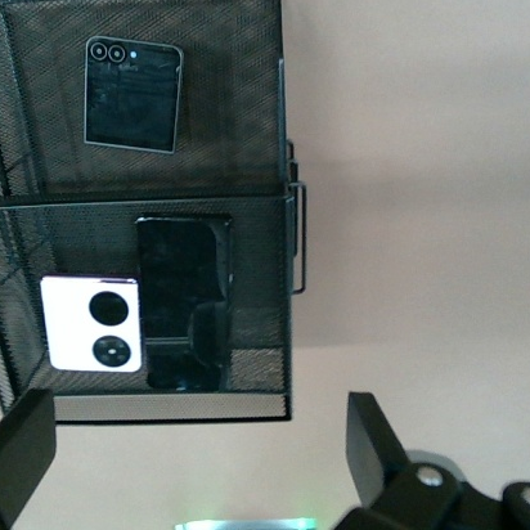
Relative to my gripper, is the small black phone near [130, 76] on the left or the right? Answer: left
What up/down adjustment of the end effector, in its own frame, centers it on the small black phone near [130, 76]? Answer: 146 mm up
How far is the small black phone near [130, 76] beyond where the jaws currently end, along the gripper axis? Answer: about 236 mm
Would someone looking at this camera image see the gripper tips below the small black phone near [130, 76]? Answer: yes
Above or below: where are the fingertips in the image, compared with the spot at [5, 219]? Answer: below
